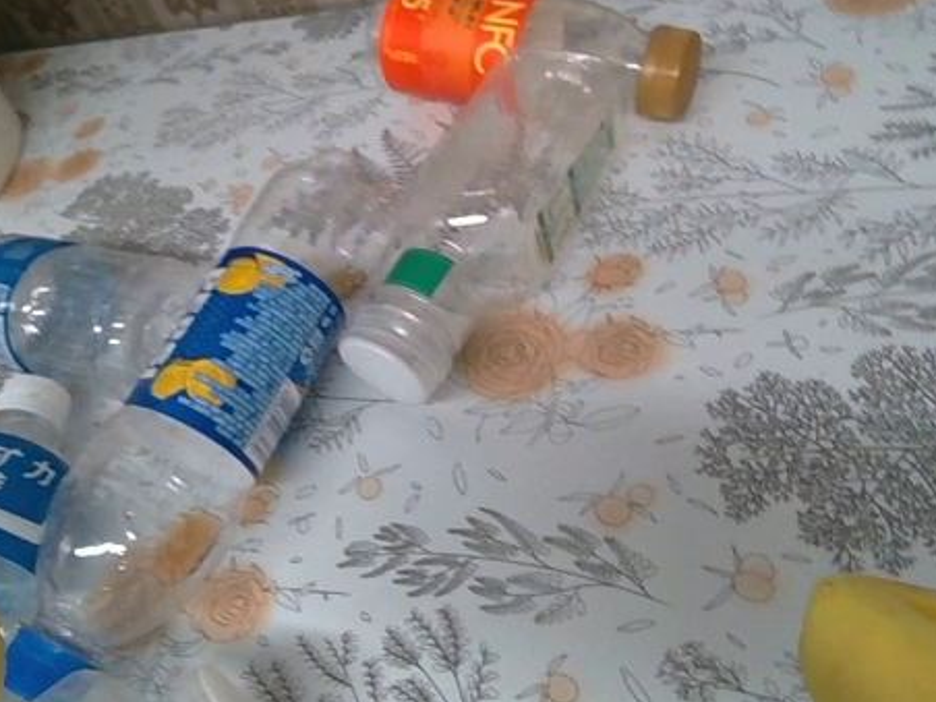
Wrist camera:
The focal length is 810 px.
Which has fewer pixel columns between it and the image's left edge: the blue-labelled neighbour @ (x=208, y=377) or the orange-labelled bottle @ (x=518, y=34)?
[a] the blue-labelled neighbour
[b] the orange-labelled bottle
a

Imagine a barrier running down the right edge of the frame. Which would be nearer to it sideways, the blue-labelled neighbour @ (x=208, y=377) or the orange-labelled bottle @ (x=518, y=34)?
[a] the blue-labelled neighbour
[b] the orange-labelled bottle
b

